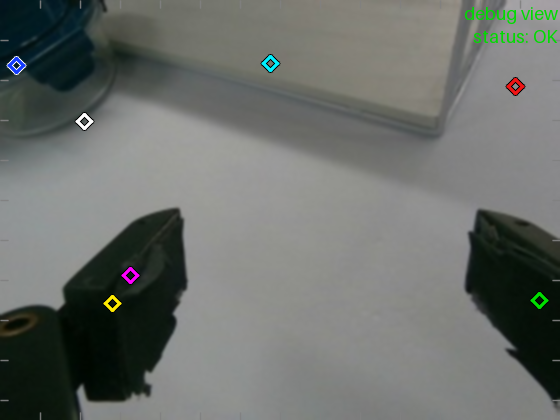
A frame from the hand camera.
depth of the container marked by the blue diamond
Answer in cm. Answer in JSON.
{"estimate_cm": 26.2}
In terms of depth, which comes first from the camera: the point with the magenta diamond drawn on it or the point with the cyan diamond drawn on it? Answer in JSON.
{"estimate": "point with the magenta diamond drawn on it"}
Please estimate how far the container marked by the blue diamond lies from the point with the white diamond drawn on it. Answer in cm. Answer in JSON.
{"estimate_cm": 6.6}
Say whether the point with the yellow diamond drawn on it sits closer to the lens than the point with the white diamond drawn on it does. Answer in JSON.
{"estimate": true}
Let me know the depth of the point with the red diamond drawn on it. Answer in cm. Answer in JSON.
{"estimate_cm": 25.4}
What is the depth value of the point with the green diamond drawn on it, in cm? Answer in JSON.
{"estimate_cm": 6.9}
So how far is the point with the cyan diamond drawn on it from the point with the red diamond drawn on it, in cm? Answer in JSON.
{"estimate_cm": 17.6}
